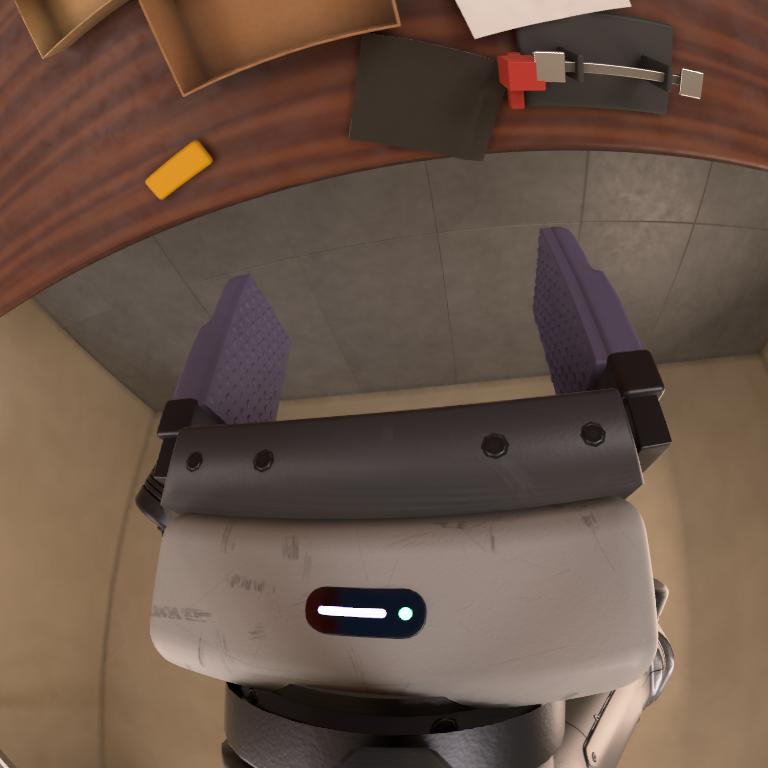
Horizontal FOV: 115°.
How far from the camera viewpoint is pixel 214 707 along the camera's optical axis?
145.0cm

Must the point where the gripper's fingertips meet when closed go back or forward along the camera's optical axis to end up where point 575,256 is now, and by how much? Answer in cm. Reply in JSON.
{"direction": "back", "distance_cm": 3.5}

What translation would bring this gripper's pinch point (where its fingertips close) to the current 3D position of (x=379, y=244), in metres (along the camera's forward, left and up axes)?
(1.355, 0.023, 0.535)

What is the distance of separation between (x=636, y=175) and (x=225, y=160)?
1.454 meters

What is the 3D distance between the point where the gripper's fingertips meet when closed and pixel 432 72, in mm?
345

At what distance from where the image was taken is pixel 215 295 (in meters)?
1.719

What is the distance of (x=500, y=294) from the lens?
5.519 feet

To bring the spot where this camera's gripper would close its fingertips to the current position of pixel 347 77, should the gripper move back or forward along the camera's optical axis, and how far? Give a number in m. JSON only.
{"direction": "forward", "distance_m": 0.186}

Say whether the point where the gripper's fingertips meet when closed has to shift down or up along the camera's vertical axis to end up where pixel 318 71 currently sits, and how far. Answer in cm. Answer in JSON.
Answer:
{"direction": "up", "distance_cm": 29.9}

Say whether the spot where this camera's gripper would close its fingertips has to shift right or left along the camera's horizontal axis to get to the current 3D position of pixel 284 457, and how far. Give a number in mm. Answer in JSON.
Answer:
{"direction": "left", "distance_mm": 24}

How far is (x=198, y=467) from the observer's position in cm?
7.3

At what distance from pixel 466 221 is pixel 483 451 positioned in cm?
148.8

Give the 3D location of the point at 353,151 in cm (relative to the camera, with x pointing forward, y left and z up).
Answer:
(39.1, 3.6, 27.4)

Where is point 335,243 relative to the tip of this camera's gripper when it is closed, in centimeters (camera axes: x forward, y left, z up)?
(135.3, 20.3, 54.2)

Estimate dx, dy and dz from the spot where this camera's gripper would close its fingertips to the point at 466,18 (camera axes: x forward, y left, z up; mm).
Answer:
(112, -74, 317)

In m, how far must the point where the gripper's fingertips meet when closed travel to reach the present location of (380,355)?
1.973

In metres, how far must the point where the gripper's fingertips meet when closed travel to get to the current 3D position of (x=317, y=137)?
0.364

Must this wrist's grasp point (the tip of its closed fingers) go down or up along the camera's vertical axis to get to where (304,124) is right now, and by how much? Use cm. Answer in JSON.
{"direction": "up", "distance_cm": 26.4}

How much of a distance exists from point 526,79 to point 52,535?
2.845m

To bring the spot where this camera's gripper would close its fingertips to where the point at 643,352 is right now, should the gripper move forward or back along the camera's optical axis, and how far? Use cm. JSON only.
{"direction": "back", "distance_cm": 5.7}
